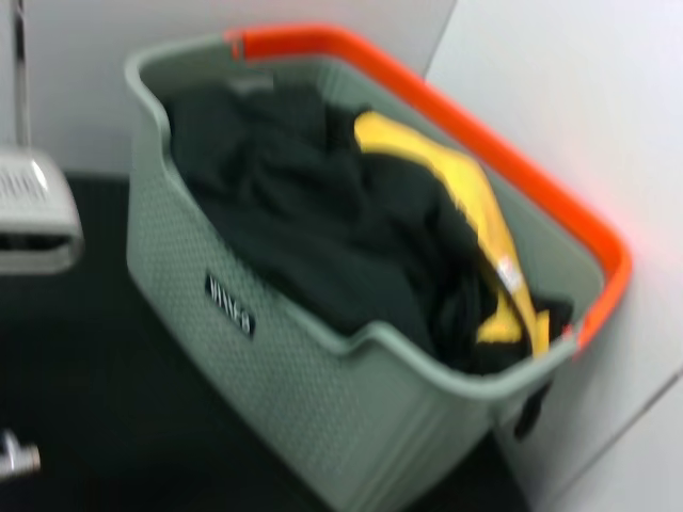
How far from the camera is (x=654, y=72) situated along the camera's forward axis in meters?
0.472

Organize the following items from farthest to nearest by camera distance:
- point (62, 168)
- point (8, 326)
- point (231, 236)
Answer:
point (62, 168) > point (8, 326) > point (231, 236)

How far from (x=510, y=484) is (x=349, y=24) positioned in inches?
17.58

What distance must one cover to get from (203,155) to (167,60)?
0.397 ft

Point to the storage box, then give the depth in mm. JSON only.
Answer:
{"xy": [320, 395], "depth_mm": 427}

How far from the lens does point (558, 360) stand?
397 millimetres

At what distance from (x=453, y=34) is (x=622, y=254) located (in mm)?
286

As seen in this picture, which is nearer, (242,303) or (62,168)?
(242,303)

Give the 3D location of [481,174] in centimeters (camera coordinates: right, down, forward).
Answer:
(10.9, -6.9, 53.1)

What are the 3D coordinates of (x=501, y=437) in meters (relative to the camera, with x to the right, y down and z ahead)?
(0.146, 0.173, 0.625)

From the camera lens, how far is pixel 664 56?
0.464 metres

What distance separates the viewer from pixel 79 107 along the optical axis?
0.615 metres

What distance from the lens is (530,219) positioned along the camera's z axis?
550mm

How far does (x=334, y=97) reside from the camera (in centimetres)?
65.3

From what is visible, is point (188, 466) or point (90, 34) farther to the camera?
point (90, 34)

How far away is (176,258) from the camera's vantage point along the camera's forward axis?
49.6cm

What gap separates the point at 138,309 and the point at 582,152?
0.391 metres

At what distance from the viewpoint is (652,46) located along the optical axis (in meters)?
0.470
